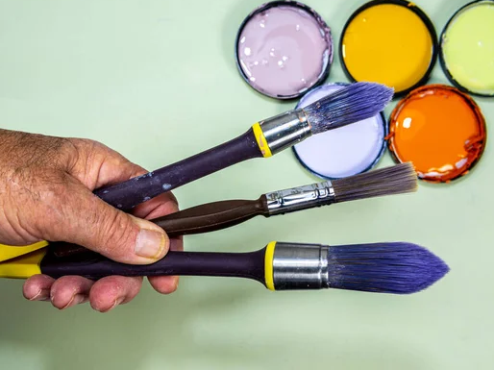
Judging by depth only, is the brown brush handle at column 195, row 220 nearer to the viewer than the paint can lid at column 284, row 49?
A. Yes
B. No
A.
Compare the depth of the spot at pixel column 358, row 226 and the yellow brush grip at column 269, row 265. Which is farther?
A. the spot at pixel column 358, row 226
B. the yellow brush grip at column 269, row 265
A.
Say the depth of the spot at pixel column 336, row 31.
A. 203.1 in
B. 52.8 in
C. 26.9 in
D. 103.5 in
C.
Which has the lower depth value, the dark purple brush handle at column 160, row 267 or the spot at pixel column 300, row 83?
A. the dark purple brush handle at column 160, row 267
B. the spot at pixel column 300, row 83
A.
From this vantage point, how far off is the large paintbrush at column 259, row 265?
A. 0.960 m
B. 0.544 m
B.
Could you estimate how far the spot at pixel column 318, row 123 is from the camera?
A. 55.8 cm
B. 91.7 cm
A.
